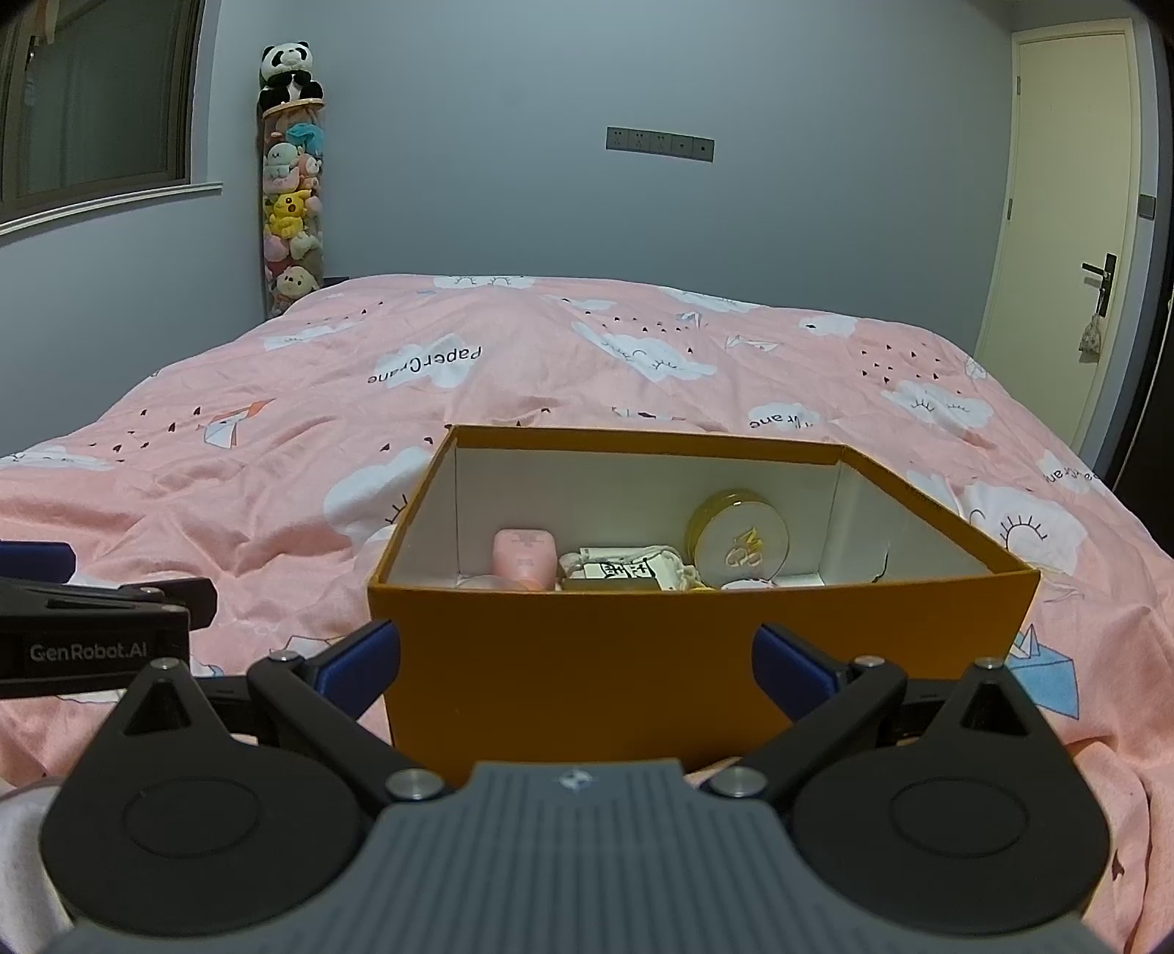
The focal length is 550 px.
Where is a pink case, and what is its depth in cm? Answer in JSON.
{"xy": [523, 555], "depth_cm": 36.1}
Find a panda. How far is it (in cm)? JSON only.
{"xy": [287, 64], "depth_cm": 149.0}
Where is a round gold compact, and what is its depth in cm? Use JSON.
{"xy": [735, 538], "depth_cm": 38.1}
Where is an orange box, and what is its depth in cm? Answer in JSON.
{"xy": [503, 677], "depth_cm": 17.1}
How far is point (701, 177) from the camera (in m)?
1.927
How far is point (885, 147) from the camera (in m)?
1.751
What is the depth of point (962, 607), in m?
0.186
